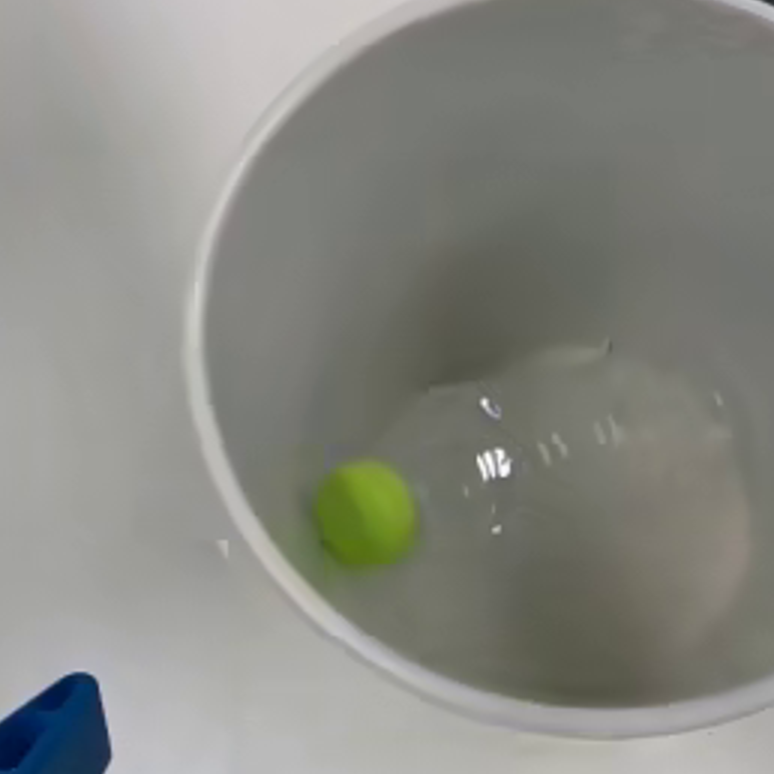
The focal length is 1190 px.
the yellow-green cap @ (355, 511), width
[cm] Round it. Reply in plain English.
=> Measured across, the yellow-green cap @ (355, 511) comes to 3 cm.
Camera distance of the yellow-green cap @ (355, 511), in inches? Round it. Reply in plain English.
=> Seen from the camera, the yellow-green cap @ (355, 511) lies at a depth of 13 in.
